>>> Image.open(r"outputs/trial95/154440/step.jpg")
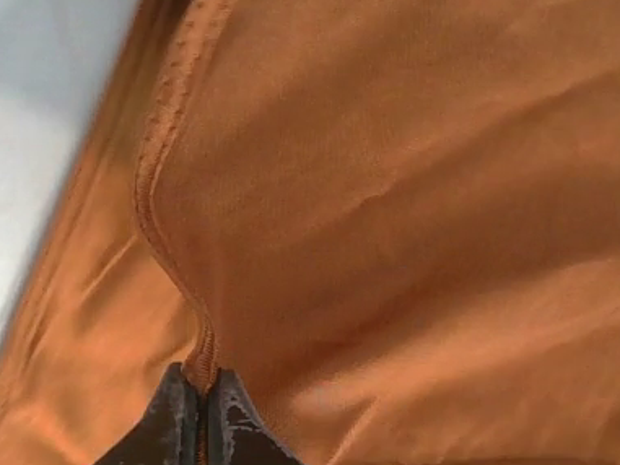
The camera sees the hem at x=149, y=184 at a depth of 17 centimetres.
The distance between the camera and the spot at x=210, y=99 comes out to 17 centimetres.
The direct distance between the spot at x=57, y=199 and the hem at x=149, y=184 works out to 2 centimetres.
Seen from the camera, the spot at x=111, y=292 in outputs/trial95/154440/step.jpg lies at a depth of 18 centimetres.
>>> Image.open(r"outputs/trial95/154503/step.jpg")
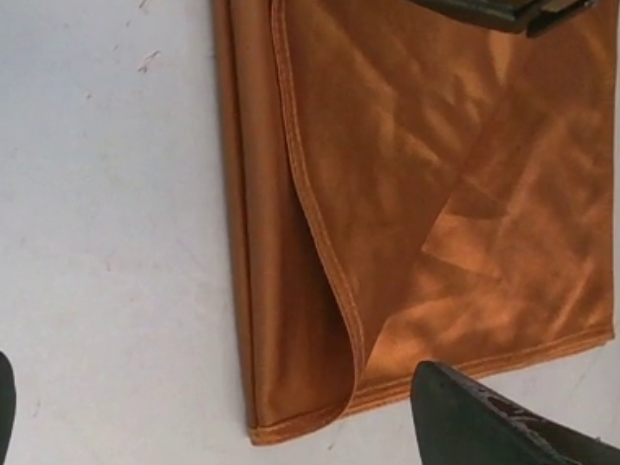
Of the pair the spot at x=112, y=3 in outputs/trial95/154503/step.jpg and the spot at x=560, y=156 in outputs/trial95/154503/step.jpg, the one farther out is the spot at x=560, y=156 in outputs/trial95/154503/step.jpg.
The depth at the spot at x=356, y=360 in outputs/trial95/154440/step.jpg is 22 centimetres.
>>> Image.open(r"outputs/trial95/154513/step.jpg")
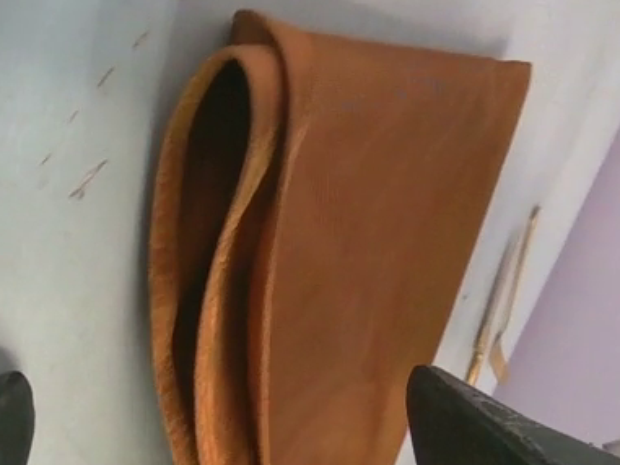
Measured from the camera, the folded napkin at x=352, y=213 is 25 centimetres away.
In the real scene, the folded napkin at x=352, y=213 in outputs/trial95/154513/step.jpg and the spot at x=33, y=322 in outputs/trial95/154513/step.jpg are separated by 14 centimetres, point to point.
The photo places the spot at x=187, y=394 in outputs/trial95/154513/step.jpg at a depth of 17 centimetres.
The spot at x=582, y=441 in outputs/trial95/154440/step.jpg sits 30 centimetres from the camera.
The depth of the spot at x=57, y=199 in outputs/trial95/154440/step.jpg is 16 centimetres.
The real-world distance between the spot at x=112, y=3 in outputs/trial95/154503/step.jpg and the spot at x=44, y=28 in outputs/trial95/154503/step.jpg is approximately 3 centimetres.
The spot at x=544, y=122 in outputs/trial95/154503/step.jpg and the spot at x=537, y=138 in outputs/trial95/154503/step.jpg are 1 centimetre apart.
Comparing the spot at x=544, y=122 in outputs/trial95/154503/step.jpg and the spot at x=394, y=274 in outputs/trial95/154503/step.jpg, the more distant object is the spot at x=544, y=122 in outputs/trial95/154503/step.jpg.
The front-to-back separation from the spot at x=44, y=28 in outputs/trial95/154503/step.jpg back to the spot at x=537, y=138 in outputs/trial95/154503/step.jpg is 15 centimetres.
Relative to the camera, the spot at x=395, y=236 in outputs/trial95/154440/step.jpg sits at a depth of 21 centimetres.
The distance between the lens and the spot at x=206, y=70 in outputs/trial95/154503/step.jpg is 27 centimetres.
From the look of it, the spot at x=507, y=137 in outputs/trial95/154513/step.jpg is 38 centimetres from the camera.
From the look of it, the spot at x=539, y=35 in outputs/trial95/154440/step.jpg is 21 centimetres from the camera.
